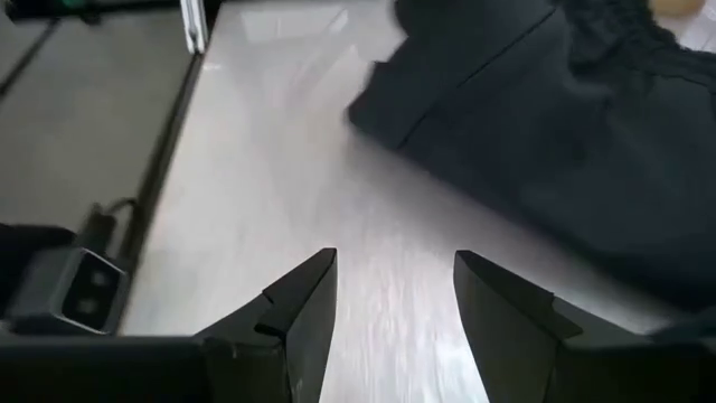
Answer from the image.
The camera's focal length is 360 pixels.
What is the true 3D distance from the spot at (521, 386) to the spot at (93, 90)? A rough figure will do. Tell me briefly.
Estimated: 500 mm.
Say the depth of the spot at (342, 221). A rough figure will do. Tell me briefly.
Close to 281 mm.
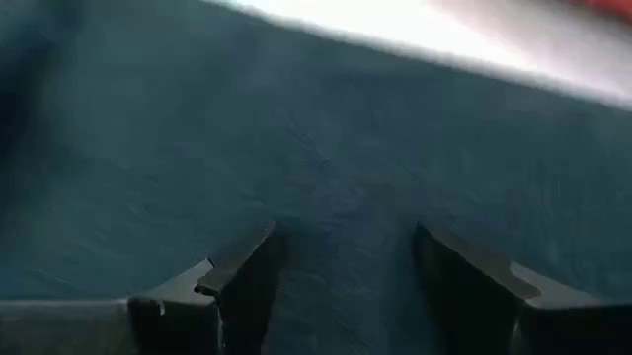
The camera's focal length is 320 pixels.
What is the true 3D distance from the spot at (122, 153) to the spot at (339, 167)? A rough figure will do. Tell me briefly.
Estimated: 89 mm.
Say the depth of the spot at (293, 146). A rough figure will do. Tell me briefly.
Close to 134 mm.
